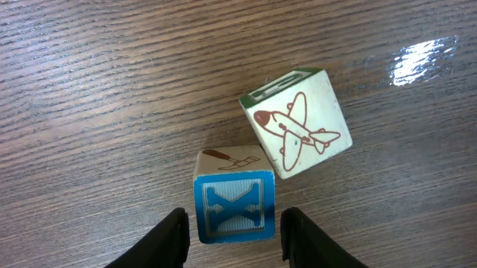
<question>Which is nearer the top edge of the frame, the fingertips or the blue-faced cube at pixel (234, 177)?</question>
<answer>the blue-faced cube at pixel (234, 177)</answer>
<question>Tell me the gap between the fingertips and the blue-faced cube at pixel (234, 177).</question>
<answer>2.0 cm</answer>
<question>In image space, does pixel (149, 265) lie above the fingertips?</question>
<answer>no</answer>
